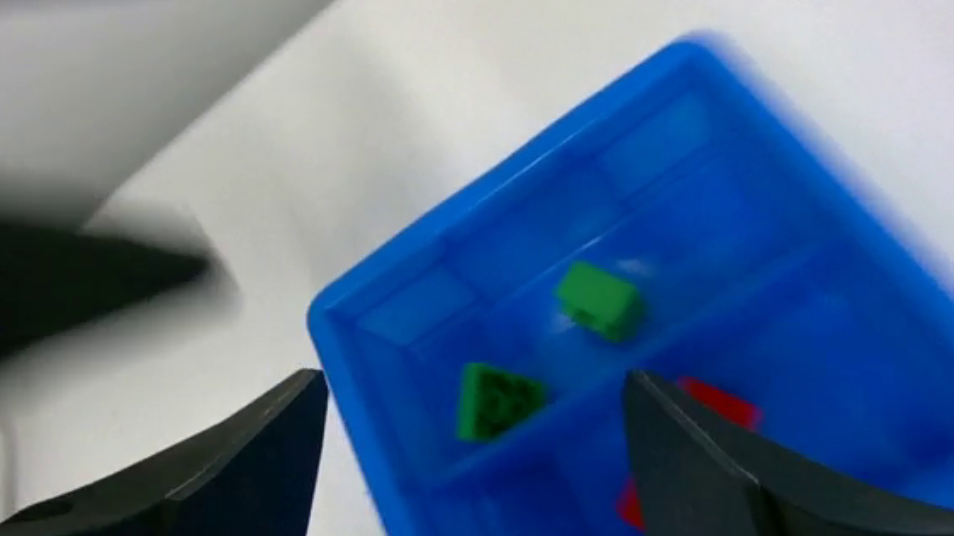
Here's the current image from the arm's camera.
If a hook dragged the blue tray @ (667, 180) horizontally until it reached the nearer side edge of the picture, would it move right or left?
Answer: right
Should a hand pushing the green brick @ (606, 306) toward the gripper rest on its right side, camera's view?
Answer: yes
